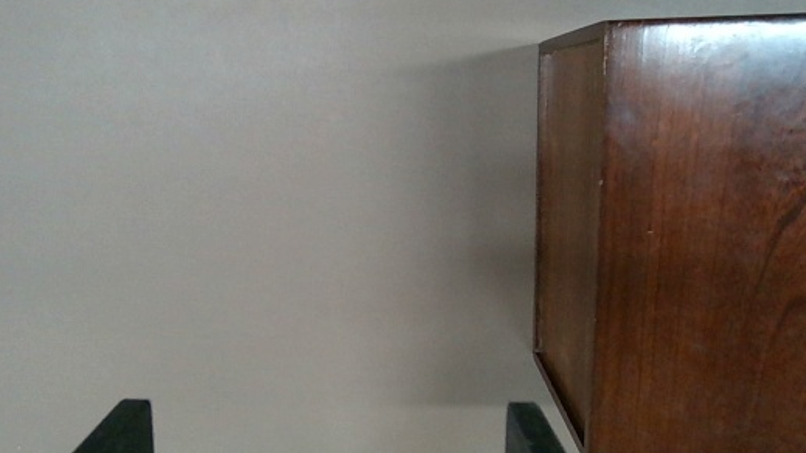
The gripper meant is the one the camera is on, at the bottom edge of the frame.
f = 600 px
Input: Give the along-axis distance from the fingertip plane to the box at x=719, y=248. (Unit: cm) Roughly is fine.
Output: 28 centimetres
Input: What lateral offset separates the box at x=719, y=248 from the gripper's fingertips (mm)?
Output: Right: 268 millimetres
